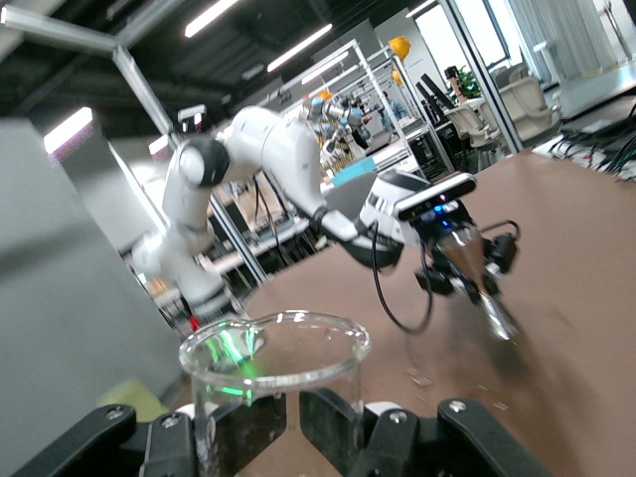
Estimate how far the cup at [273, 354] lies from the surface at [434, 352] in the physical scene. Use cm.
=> Straight line: 53.7 cm.
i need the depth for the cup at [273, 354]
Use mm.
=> 134 mm or so.
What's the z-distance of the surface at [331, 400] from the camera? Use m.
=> 0.101 m from the camera.
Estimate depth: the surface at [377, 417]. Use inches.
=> It's about 4.7 in away.
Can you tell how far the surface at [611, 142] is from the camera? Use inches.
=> About 37.5 in.
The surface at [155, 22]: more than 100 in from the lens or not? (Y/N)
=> N.
